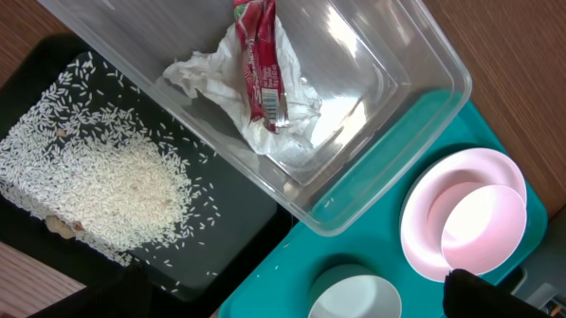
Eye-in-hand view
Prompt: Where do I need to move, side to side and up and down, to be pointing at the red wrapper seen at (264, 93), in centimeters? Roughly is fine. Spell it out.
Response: Left by three centimetres / up by one centimetre.

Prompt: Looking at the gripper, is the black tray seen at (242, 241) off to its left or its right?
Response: Left.

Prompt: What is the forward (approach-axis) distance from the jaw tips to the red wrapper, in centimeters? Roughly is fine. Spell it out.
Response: Twenty-one centimetres.

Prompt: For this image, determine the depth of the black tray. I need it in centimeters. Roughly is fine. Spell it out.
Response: Thirty-six centimetres.

